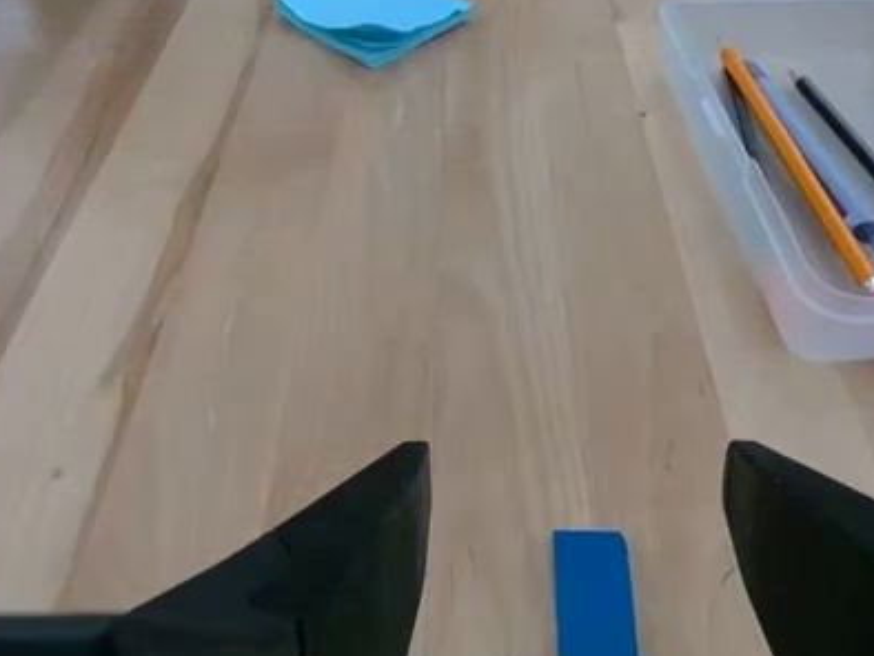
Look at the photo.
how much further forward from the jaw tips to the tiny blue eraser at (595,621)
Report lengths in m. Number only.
0.052
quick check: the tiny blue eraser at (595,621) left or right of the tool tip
right
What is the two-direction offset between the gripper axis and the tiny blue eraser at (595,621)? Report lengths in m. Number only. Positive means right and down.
(0.012, 0.076)
